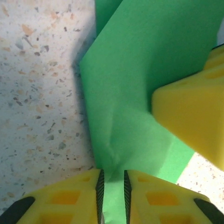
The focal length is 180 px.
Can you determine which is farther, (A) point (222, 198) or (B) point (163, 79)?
(A) point (222, 198)

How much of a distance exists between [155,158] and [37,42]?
9.0 centimetres

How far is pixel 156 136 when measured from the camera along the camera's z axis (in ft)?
0.35

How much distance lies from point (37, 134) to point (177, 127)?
0.06 metres

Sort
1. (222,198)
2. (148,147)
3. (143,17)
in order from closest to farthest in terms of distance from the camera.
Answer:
(143,17) → (148,147) → (222,198)

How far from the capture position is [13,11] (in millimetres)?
70

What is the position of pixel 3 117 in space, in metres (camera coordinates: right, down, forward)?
(-0.045, 0.002, 0.074)

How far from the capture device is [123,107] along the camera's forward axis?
0.09 meters

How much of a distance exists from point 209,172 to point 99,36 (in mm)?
148

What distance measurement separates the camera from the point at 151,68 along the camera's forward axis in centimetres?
9.3

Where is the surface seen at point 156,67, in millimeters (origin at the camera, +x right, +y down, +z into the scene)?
(23, -23, 93)

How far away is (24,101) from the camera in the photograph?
7.7cm

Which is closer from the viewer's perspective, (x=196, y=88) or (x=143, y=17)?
(x=196, y=88)

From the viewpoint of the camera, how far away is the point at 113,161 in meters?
0.10

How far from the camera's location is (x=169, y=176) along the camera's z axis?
127 millimetres

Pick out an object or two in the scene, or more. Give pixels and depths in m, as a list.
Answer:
- paper (149, 70): 0.093 m

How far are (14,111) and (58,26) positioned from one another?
0.04m

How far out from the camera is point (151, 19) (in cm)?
8.6
